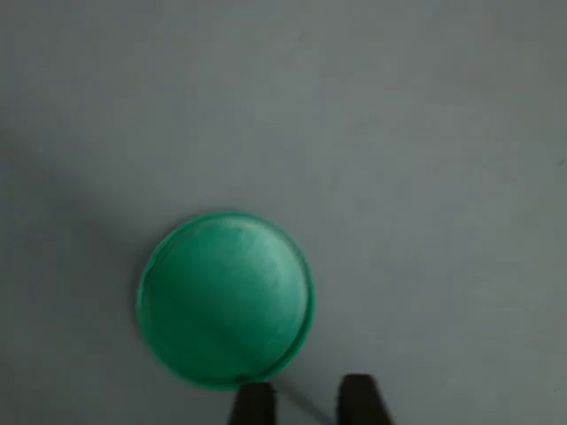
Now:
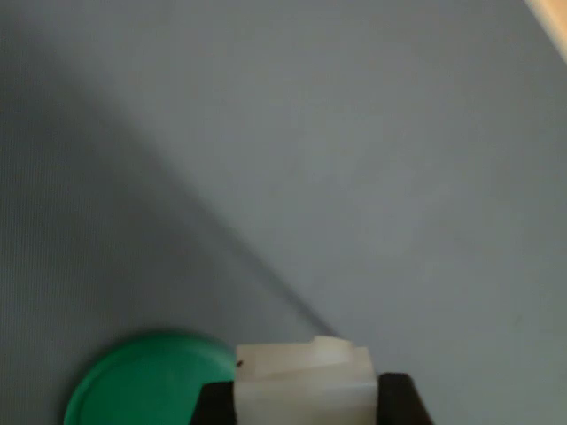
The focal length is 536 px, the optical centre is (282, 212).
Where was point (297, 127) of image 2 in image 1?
[301, 14]
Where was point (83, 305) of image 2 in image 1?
[147, 194]
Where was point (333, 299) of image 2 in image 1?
[366, 166]
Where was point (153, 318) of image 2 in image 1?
[206, 199]
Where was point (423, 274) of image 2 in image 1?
[451, 130]
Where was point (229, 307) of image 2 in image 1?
[271, 184]
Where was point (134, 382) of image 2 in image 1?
[197, 257]
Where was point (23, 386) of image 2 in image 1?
[106, 269]
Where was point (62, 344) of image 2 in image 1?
[134, 231]
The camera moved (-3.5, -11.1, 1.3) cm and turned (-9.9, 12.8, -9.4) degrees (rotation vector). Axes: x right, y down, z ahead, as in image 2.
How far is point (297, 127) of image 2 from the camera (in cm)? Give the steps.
Match in image 1: (301, 14)
Lens distortion: small
With the camera's turn undone = (301, 14) rotated by (9.9, -12.8, 9.4) degrees = (221, -106)
Shift in y = -106 − 127 = -233 px
Pixels from centre = -106 − 212 = -318 px
Depth = (focal length × move down − pixels from centre × move ahead) ÷ shift = (536 × (-11.1) − (-318) × 1.3) ÷ (-233) = (-5949.6 − (-413.4)) ÷ (-233) = -5536.2 ÷ (-233) = 23.8 cm
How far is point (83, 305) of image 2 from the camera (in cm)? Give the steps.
Match in image 1: (147, 194)
Lens distortion: small
With the camera's turn undone = (147, 194) rotated by (9.9, -12.8, 9.4) degrees = (18, 59)
Shift in y = 59 − 305 = -246 px
Pixels from centre = 59 − 212 = -153 px
Depth = (focal length × move down − pixels from centre × move ahead) ÷ shift = (536 × (-11.1) − (-153) × 1.3) ÷ (-246) = (-5949.6 − (-198.9)) ÷ (-246) = -5750.7 ÷ (-246) = 23.4 cm
